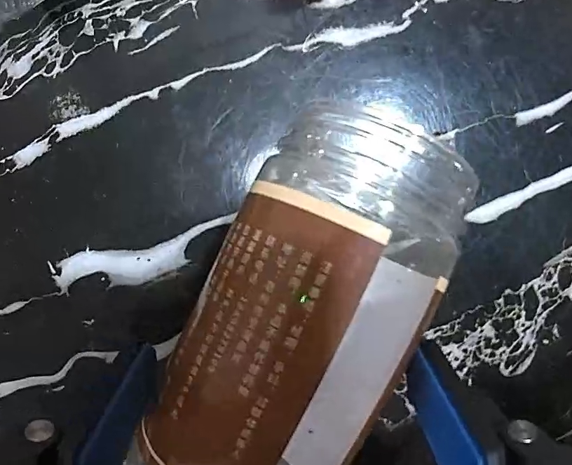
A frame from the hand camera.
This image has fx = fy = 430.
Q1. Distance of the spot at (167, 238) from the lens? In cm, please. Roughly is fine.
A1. 15 cm

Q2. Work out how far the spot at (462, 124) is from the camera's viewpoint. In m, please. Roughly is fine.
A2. 0.15 m

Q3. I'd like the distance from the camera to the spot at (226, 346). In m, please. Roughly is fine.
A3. 0.10 m

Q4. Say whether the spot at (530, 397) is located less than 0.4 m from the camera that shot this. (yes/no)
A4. yes

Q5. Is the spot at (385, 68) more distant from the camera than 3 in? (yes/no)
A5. yes

